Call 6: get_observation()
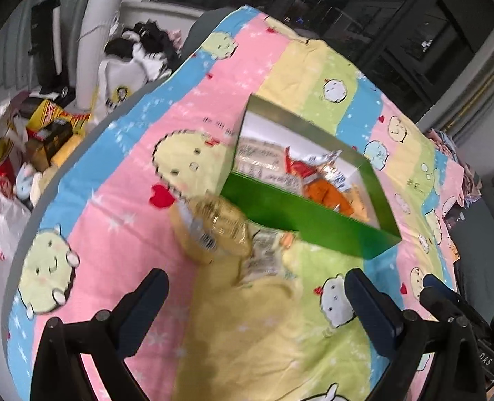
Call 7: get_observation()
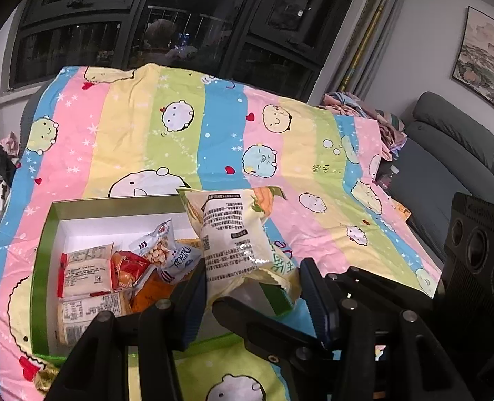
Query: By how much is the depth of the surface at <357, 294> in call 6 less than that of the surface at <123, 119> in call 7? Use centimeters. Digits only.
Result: 29.4
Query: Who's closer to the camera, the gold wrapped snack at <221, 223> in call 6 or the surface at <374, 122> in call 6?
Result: gold wrapped snack at <221, 223> in call 6
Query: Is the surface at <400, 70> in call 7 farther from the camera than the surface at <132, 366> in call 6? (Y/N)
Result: Y
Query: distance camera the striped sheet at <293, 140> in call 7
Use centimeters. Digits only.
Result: 60.9
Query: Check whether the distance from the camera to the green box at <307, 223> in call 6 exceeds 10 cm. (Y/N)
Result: Y
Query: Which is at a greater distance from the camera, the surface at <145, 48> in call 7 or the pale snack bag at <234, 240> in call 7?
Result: surface at <145, 48> in call 7
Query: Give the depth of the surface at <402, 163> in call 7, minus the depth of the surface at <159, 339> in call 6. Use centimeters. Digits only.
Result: 62.0
